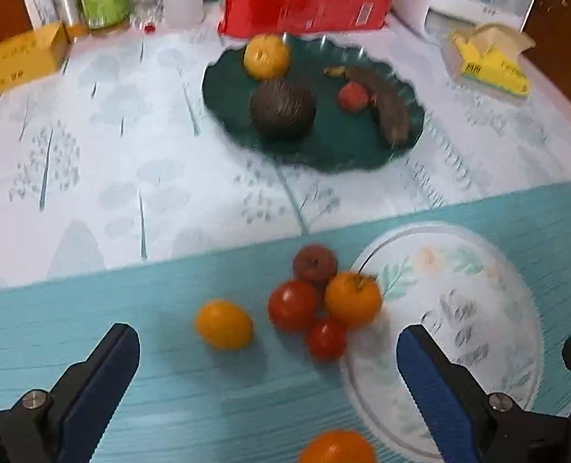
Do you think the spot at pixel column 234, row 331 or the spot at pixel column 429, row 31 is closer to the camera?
The spot at pixel column 234, row 331, it seems.

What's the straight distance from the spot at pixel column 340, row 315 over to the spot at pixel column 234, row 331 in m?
Somewhere around 0.068 metres.

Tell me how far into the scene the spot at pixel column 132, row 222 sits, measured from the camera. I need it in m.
The spot at pixel column 132, row 222 sits about 0.260 metres away.

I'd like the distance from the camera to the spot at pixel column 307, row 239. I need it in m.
About 0.269 metres from the camera.

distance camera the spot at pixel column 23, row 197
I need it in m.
Close to 0.260 metres.

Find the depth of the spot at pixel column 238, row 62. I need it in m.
The spot at pixel column 238, row 62 sits about 0.363 metres away.

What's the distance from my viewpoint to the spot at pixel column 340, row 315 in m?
About 0.216 metres.

